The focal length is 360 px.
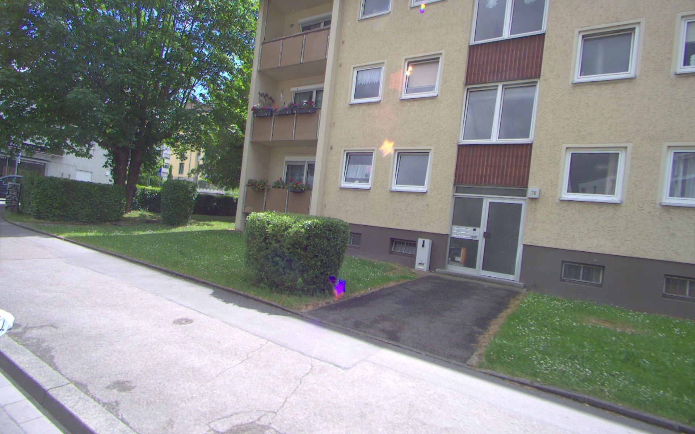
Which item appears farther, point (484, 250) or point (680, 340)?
point (484, 250)

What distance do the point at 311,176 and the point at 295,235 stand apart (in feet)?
30.4

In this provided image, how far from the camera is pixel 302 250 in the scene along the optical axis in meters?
5.63

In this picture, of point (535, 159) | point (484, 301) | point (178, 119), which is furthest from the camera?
point (178, 119)

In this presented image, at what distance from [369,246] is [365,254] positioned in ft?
0.96

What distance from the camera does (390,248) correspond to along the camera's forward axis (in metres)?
11.1

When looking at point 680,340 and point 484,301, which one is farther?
point 484,301

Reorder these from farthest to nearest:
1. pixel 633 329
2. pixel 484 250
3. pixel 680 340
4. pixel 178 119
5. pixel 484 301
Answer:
1. pixel 178 119
2. pixel 484 250
3. pixel 484 301
4. pixel 633 329
5. pixel 680 340

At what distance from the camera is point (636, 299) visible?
7874 millimetres

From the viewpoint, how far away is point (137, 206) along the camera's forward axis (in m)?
20.0

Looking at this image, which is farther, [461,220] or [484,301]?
[461,220]

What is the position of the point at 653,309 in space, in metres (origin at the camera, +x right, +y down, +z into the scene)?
(6.57, 1.71, 7.70)

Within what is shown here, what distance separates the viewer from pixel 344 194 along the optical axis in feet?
39.5

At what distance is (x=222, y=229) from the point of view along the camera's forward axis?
1390cm

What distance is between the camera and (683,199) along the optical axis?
761cm

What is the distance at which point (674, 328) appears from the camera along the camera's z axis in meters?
5.85

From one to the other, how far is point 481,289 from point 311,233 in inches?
185

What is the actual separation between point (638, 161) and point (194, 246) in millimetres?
11079

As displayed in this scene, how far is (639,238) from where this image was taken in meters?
7.91

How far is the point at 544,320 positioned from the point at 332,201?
7.93 meters

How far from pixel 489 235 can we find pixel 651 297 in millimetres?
3585

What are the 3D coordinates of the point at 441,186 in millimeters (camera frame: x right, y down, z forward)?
(2671, -1113, 10277)

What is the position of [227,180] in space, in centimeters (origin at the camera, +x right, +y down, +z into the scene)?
(-813, -298, 2393)
